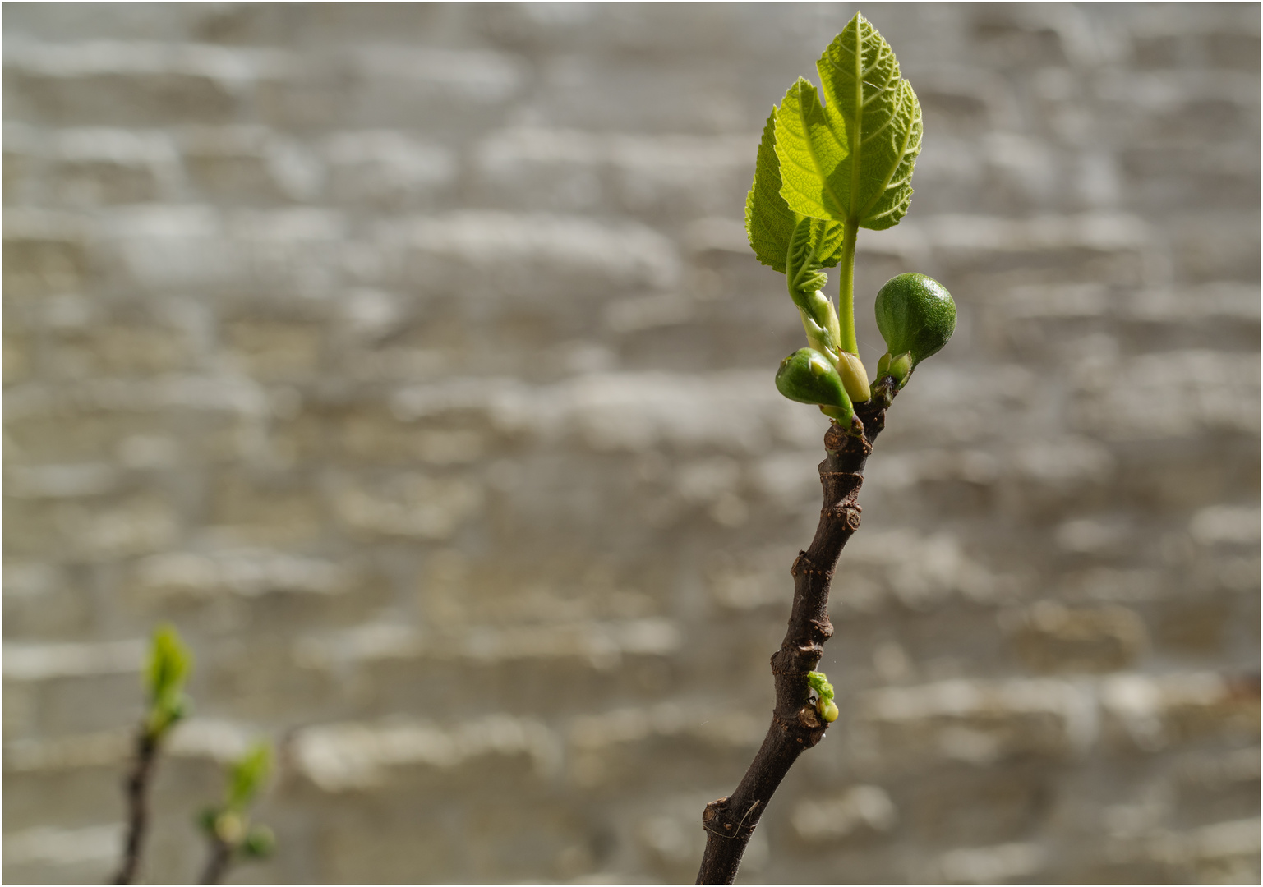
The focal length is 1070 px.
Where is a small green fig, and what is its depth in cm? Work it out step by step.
Location: (914, 315)
Edge pixels: (908, 274), (922, 360)
Apparent span = √((922 − 908)² + (360 − 274)²) = 87 px
Real span ≈ 1.9 cm
Depth = focal length × real span ÷ apparent span = 1070 × 1.9 ÷ 87 = 23.4 cm
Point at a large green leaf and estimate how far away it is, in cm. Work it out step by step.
Location: (851, 134)
Edge pixels: (841, 220), (862, 18)
Apparent span = √((862 − 841)² + (220 − 18)²) = 203 px
Real span ≈ 4.1 cm
Depth = focal length × real span ÷ apparent span = 1070 × 4.1 ÷ 203 = 21.6 cm
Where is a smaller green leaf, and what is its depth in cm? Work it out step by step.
Location: (780, 216)
Edge pixels: (763, 127), (816, 288)
Apparent span = √((816 − 763)² + (288 − 127)²) = 169 px
Real span ≈ 3.7 cm
Depth = focal length × real span ÷ apparent span = 1070 × 3.7 ÷ 169 = 23.4 cm
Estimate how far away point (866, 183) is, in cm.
21.9
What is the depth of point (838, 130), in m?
0.22
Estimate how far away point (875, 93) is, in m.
0.22
